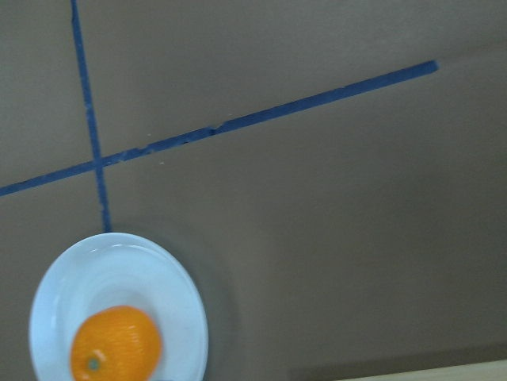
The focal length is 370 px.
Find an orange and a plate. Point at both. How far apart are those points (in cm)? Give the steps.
Orange: pixel (116, 345), depth ≈ 31.8 cm
Plate: pixel (108, 270), depth ≈ 36.5 cm
Offset across the image ≈ 6.1 cm
Depth offset = 36.5 - 31.8 = 4.7 cm
Total distance = sqrt(offset across the image^2 + depth offset^2) = sqrt(6.1^2 + 4.7^2) = 7.7 cm
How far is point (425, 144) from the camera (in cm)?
29.8
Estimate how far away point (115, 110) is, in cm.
37.7
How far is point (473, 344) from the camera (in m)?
0.282
